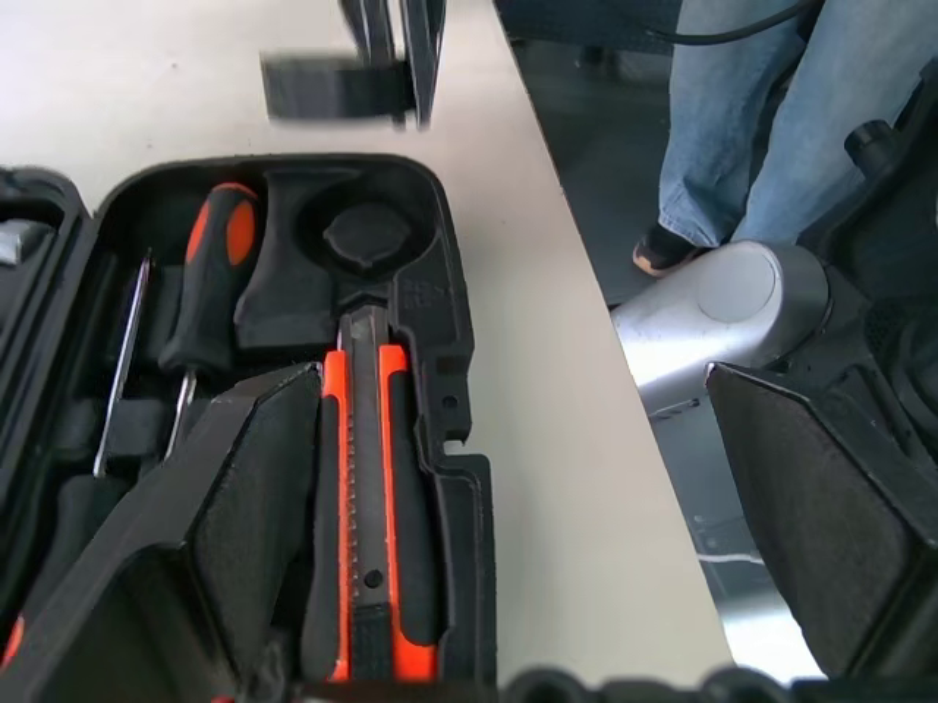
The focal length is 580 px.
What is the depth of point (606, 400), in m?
0.216
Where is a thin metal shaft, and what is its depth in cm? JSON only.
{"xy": [125, 358], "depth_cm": 19.9}
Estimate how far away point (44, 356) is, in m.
0.188
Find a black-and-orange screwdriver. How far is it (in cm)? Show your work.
Location: (375, 601)
Edge pixels: (316, 490), (427, 499)
Size in the image = sqrt((427 - 316)**2 + (499 - 490)**2) = 111 px
Real size ~ 3.3 cm
Distance = focal length * real size / size in the image = 580 * 3.3 / 111 = 17.2 cm
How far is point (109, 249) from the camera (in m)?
0.222
